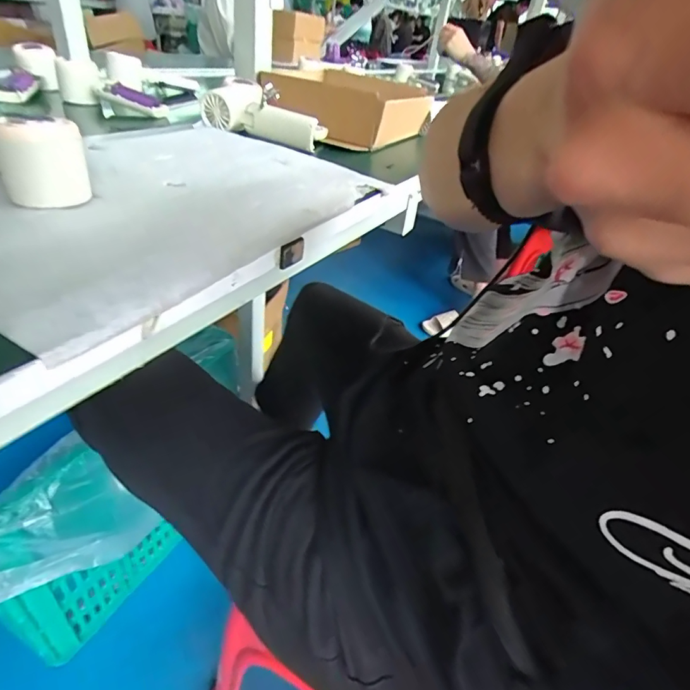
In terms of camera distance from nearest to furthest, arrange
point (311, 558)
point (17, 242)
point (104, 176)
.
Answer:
point (17, 242), point (311, 558), point (104, 176)

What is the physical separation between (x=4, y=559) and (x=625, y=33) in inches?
66.60

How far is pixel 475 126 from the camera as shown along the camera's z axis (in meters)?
0.21

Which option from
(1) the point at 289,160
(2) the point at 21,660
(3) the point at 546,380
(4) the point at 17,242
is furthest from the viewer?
(2) the point at 21,660

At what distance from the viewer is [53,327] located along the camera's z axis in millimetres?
232

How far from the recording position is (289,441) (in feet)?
1.32

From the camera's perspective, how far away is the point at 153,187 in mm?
405

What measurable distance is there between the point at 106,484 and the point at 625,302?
2.135 ft

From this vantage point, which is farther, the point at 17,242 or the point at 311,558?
the point at 311,558

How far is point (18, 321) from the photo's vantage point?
9.18 inches

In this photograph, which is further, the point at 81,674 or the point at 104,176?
the point at 81,674

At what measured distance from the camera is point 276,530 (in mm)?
337

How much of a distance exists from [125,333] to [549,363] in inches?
9.09

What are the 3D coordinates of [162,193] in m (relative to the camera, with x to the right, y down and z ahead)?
(-0.164, -0.137, 0.401)

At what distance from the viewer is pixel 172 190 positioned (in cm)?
40.8

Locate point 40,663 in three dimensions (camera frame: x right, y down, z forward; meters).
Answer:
(-0.489, 0.511, 0.716)

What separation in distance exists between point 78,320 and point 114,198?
184 millimetres

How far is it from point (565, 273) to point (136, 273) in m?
0.25

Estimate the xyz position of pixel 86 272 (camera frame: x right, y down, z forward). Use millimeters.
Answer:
(-157, -44, 271)

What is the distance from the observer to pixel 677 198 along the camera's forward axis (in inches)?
3.27

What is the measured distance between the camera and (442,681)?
25.8 centimetres

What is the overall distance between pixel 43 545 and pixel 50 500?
0.07m

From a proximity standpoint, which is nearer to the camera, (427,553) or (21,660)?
(427,553)
